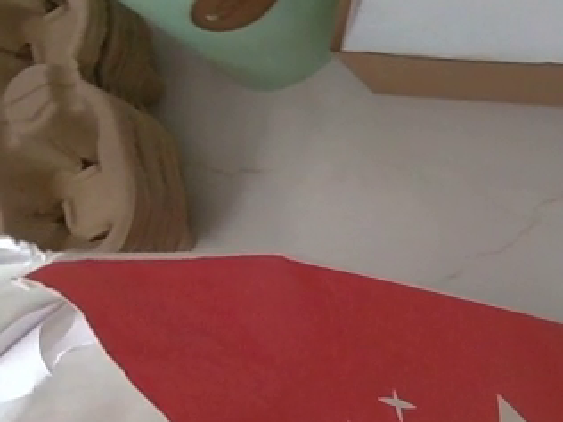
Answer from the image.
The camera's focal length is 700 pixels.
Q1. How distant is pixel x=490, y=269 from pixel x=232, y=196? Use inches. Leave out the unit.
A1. 6.3

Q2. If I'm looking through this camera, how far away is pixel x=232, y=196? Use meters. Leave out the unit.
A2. 0.422

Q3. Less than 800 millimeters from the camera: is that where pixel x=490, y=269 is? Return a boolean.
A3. true

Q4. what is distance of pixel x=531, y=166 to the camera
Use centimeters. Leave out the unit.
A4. 33.8

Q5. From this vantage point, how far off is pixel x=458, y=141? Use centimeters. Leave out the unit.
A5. 36.0

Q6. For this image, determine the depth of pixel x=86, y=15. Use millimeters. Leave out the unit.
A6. 380

